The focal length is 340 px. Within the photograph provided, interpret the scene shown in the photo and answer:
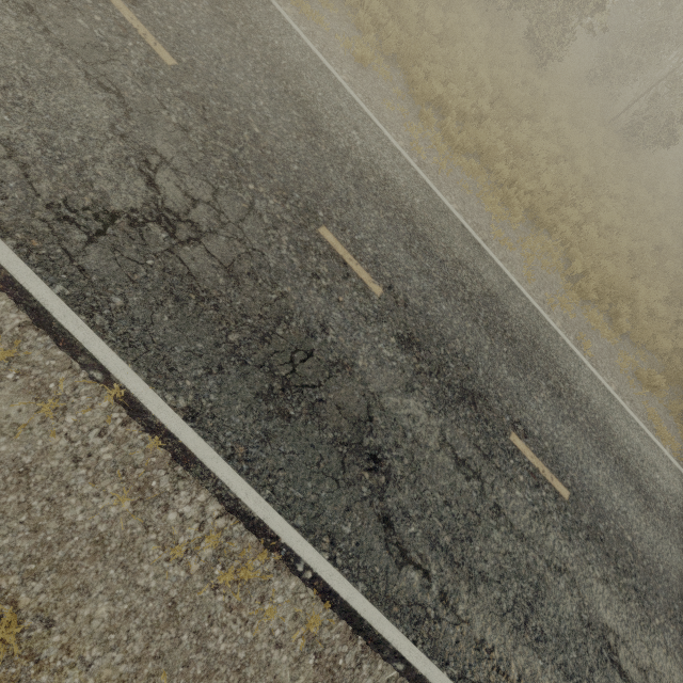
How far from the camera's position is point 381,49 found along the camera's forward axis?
9172 millimetres

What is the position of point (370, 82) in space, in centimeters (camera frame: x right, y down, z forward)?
(73, -644, 849)

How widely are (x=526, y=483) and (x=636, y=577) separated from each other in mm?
3068

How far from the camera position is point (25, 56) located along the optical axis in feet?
14.7

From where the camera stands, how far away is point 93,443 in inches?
144

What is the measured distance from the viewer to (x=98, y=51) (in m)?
4.98

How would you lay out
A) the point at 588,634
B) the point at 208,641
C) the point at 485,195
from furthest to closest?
1. the point at 485,195
2. the point at 588,634
3. the point at 208,641

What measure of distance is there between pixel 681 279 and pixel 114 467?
19.2 m

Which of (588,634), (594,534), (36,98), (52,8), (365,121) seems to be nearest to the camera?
(36,98)

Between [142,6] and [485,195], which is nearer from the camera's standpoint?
[142,6]

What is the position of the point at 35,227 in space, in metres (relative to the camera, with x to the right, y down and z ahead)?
(-3.53, -1.31, 3.94)

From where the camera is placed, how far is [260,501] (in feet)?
13.4

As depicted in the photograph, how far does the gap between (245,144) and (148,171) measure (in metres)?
1.68

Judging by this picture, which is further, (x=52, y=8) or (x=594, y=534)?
(x=594, y=534)

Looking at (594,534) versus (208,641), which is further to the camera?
(594,534)

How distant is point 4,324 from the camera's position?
3643mm

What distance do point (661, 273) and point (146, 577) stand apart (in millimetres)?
17294

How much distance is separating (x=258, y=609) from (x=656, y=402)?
11517 millimetres

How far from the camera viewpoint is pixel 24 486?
3324mm

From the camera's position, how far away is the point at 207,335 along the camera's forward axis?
438 cm

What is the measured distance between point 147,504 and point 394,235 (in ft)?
18.7

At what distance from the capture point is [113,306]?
13.2ft

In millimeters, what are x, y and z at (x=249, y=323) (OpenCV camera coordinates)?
(-1262, -241, 4668)
